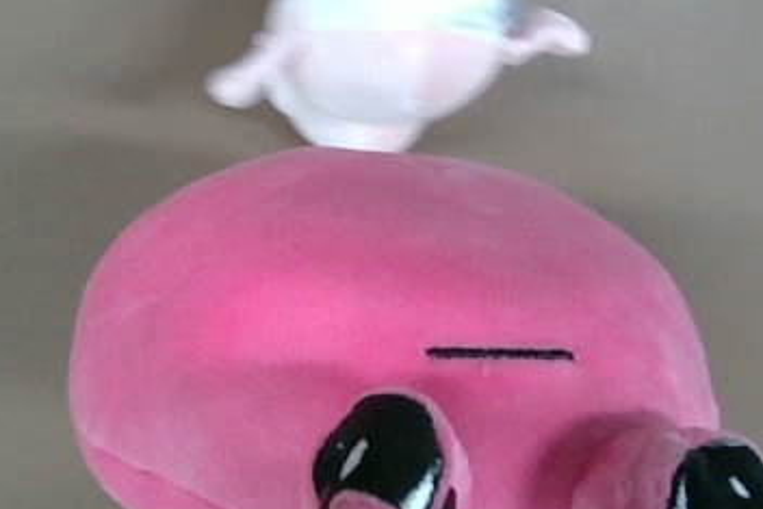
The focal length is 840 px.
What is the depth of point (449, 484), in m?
0.155
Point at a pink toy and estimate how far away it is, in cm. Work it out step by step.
Position in the image: (311, 280)
Edges: (79, 328), (754, 452)
Size in the image = √((754 − 79)² + (452 − 328)²) = 686 px
Physical size ≈ 15.7 cm
Depth = focal length × physical size / size in the image = 840 × 15.7 / 686 = 19.2 cm
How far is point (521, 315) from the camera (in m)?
0.195
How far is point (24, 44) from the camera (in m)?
0.446
